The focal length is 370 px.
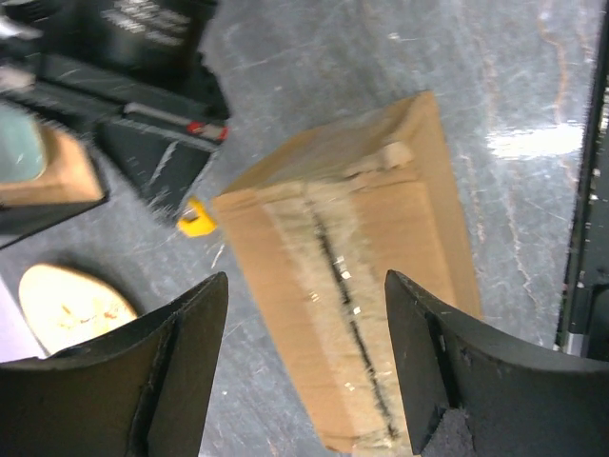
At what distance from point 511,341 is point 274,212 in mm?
131

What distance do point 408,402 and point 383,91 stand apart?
23.2 cm

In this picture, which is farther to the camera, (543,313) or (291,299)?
(543,313)

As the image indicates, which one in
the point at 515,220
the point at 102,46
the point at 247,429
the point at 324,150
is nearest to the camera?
the point at 102,46

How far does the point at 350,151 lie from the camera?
0.625 ft

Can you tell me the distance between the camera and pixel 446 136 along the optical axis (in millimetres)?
282

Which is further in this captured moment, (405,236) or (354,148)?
(354,148)

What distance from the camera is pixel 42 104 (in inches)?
6.35

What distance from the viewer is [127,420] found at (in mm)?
67

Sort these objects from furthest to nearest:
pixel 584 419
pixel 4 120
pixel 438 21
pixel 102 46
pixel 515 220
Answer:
pixel 4 120 → pixel 515 220 → pixel 438 21 → pixel 102 46 → pixel 584 419

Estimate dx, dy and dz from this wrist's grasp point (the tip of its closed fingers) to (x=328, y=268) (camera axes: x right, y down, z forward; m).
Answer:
(0.012, 0.002, 0.047)

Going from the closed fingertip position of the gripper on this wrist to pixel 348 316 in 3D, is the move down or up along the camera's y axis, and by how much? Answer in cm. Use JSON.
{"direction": "down", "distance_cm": 2.9}

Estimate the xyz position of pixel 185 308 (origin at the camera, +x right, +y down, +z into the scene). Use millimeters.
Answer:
(-34, 22, 102)

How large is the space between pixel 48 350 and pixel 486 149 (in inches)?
24.78

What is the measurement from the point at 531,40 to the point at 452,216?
0.127 m

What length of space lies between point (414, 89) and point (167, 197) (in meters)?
0.190

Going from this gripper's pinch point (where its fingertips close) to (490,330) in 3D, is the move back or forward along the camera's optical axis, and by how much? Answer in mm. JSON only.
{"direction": "back", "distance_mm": 62}

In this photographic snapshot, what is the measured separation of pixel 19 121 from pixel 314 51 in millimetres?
299

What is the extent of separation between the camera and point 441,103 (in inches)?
10.75

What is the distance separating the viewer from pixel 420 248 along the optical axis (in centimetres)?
17.6

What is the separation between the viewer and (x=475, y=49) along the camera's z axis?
0.827 ft

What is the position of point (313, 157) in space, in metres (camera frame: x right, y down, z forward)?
(0.002, -0.041, 0.213)

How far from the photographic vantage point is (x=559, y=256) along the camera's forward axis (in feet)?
0.968

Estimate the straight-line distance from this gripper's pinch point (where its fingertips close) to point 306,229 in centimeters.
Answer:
4.4

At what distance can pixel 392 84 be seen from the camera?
27.7 centimetres

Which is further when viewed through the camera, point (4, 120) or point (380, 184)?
point (4, 120)

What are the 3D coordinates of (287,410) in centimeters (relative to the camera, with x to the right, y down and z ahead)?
(-2.9, 23.3, 48.0)
